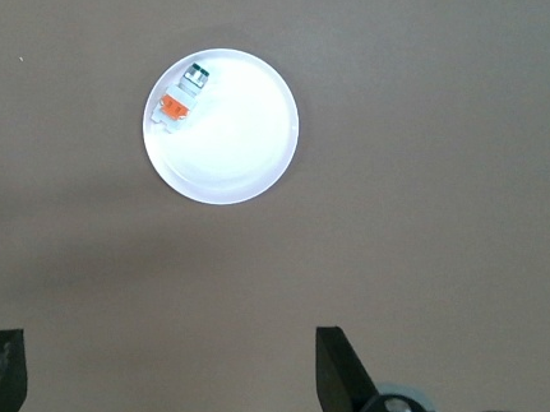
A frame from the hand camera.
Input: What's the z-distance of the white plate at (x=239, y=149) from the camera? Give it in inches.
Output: 23.8 in, roughly.
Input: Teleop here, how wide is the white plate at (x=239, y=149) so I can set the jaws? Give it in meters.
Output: Approximately 0.186 m.
